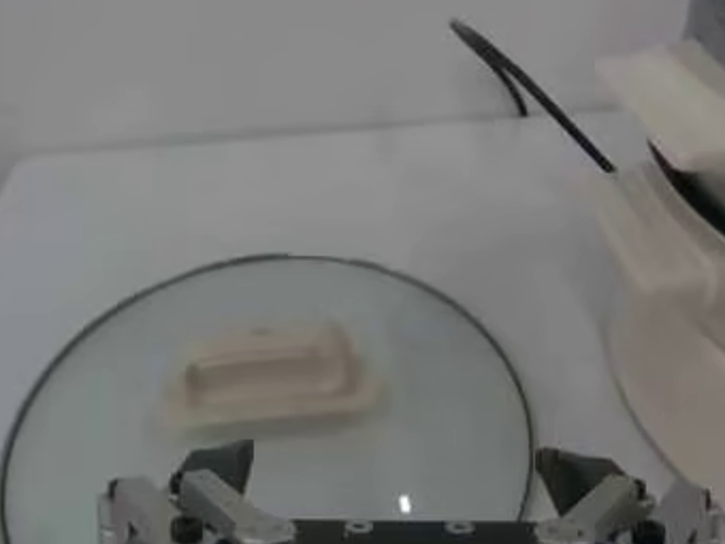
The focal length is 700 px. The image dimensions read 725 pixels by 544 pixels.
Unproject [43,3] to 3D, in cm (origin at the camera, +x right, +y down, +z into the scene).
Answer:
(-23.9, -20.1, 52.5)

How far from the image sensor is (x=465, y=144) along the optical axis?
596mm

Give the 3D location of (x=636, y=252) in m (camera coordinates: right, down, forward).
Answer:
(0.110, -0.008, 0.282)

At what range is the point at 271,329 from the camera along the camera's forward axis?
0.346m

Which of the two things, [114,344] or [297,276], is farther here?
[297,276]

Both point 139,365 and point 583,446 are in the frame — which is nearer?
point 583,446

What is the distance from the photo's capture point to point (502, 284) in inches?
18.19

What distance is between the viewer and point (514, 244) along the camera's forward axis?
495 millimetres

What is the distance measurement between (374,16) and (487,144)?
140mm

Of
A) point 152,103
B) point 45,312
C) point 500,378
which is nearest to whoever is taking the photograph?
point 500,378

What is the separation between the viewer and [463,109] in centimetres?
62.4

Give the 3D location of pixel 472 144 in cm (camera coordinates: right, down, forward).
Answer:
(9.3, -10.8, 59.6)

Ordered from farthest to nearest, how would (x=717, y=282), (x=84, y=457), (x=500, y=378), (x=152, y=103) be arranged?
(x=152, y=103), (x=500, y=378), (x=84, y=457), (x=717, y=282)

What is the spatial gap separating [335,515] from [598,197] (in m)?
0.192

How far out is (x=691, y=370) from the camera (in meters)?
0.310

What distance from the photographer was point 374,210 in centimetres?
52.5

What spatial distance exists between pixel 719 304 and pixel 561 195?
277 mm

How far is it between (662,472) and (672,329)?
0.283ft

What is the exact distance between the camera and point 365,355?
0.411 metres

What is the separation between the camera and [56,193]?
547 mm

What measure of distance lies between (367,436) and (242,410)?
2.72 inches

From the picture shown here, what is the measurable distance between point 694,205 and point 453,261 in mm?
216
